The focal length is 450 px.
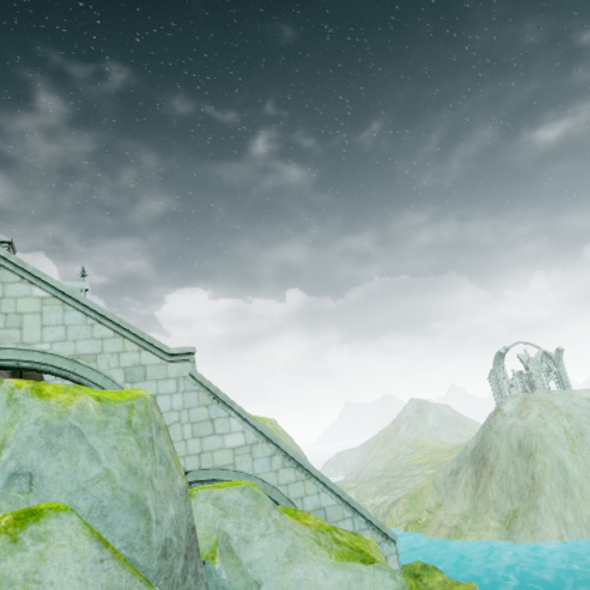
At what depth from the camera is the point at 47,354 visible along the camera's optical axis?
10584 millimetres

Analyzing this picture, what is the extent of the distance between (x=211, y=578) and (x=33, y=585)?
17.6ft

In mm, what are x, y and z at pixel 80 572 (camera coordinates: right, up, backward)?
(-1641, -2137, -3480)

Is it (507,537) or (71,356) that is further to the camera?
(507,537)

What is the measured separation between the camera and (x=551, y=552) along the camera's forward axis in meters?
27.0

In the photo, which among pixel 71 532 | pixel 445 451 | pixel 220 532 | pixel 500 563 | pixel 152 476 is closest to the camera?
pixel 71 532

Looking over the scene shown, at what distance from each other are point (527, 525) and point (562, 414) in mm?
7843

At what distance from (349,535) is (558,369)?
57986mm

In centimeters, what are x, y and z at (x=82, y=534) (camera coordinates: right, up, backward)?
(-171, -194, -366)

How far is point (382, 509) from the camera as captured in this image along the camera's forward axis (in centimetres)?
4277

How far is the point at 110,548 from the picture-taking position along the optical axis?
3.73m

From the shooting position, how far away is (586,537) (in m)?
26.8

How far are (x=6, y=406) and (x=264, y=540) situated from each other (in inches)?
228

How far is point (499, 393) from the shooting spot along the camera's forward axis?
201 ft

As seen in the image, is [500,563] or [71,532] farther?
[500,563]

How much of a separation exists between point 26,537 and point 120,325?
8.25 metres

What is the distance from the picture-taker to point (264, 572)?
27.5ft

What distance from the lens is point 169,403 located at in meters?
11.2

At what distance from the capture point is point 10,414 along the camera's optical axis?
192 inches

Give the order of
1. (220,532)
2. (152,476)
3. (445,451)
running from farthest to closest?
(445,451) > (220,532) > (152,476)

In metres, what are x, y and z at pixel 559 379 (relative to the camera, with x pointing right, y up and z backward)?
(34.43, -11.08, -58.13)

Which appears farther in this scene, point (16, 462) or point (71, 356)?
point (71, 356)

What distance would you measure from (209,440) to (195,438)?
0.35 meters
